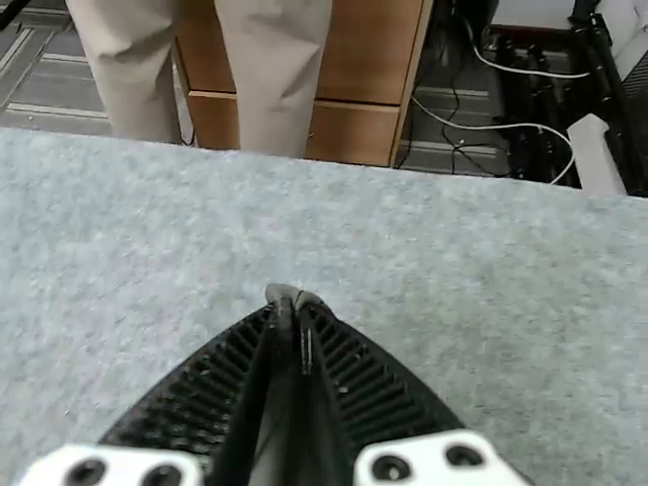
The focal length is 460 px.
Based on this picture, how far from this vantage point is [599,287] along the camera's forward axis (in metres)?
0.24

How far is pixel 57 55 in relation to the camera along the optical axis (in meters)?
1.46

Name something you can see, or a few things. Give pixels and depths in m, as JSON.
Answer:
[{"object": "wooden cabinet", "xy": [354, 61], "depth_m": 0.907}]

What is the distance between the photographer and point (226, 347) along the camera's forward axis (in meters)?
0.11

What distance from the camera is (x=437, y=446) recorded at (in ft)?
0.24

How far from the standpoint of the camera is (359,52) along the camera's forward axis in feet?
2.92

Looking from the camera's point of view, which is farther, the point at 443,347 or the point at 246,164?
the point at 246,164

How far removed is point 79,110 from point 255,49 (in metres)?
0.88

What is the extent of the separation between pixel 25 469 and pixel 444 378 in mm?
196

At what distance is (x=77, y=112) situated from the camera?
1318mm

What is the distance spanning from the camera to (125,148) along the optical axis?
1.003ft

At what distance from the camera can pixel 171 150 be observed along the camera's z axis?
0.994ft

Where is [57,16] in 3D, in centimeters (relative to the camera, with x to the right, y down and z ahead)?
(-86.1, -74.7, 156.3)

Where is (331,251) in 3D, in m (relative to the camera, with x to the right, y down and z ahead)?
(0.011, 0.008, 0.258)

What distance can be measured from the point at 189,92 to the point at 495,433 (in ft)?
3.11

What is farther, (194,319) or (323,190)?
(323,190)

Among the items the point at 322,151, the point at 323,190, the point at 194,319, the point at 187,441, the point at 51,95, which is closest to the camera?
the point at 187,441

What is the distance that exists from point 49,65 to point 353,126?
1028 mm
